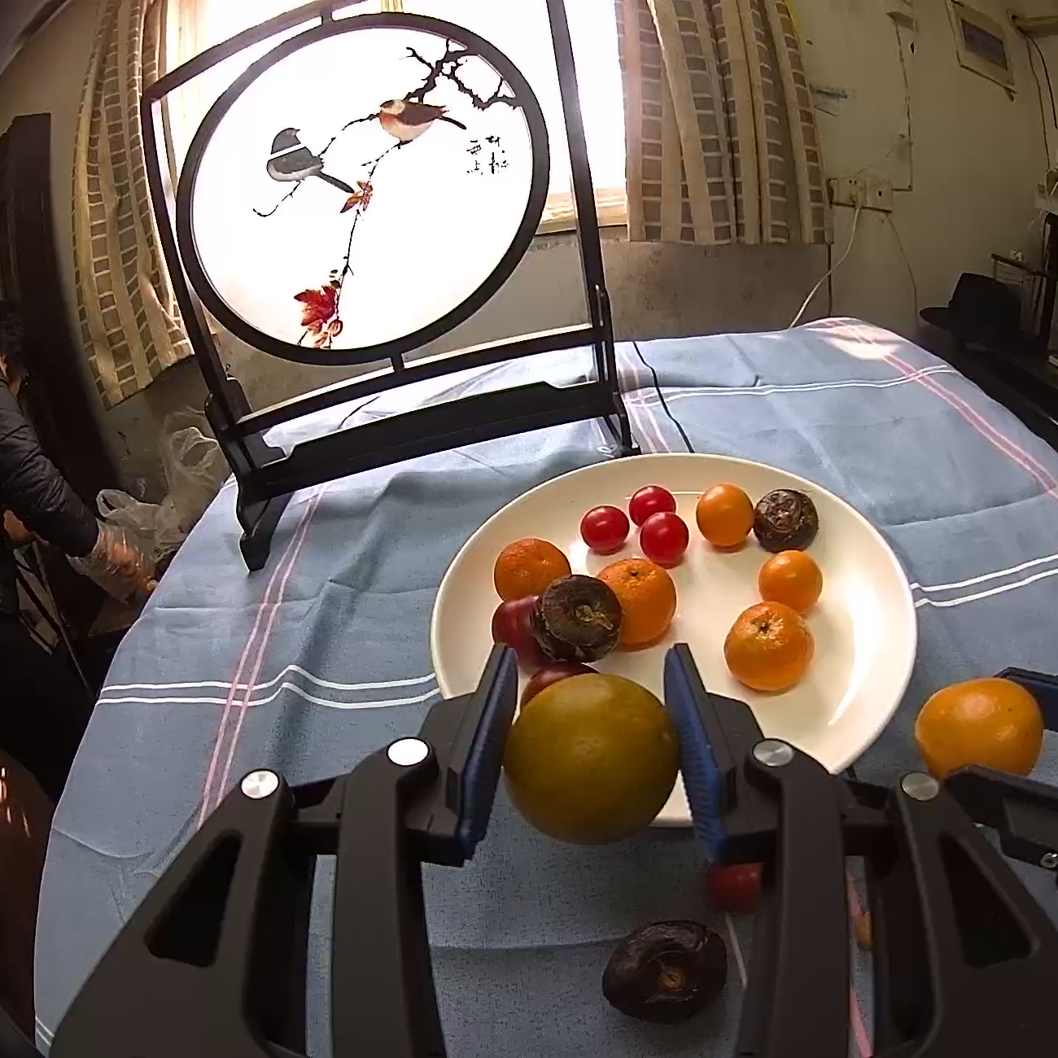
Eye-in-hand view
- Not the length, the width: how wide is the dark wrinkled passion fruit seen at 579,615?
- 3.9 cm
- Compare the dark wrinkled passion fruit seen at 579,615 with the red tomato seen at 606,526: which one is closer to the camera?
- the dark wrinkled passion fruit
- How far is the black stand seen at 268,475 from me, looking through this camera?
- 40.2 cm
